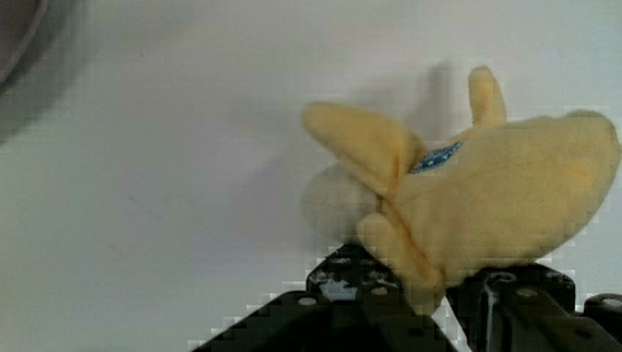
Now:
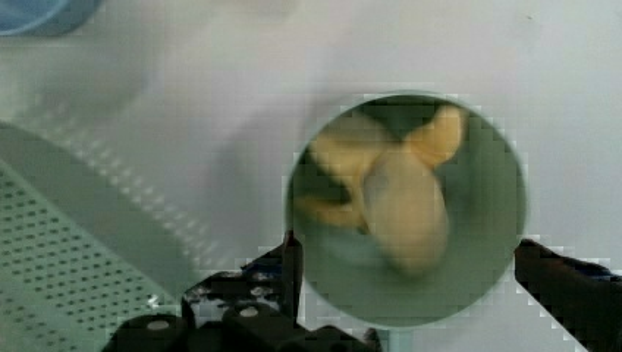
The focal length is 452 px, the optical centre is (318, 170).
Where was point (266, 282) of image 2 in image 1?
on the gripper
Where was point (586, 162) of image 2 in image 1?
out of view
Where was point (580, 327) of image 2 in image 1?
on the gripper
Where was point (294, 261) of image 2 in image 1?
on the gripper
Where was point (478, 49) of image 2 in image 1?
out of view
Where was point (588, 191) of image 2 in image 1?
out of view
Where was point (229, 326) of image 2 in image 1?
on the gripper
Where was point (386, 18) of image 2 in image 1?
out of view
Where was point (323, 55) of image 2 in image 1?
out of view
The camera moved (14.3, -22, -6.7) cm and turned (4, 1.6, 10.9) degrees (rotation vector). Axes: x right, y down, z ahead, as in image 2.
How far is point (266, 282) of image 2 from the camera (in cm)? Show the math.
Match in image 1: it moves with the camera, so can't triangulate
Estimated depth ≈ 12.0 cm
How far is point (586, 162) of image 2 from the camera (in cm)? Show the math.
Match in image 1: out of view, so can't triangulate
Estimated depth ≈ 27.1 cm
